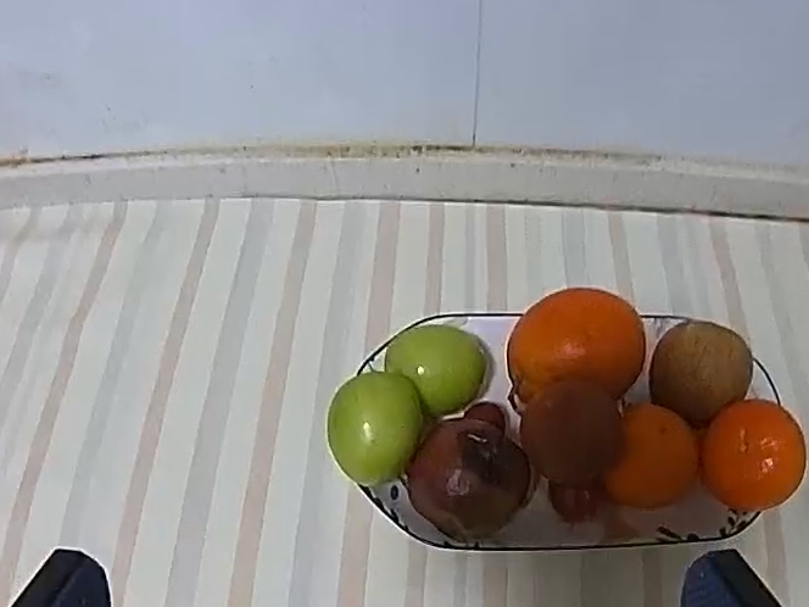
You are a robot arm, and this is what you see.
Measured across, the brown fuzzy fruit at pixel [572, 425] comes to 2.1 inches.
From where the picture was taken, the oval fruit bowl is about 16.1 inches away.
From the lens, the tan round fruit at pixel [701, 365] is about 16.4 inches away.
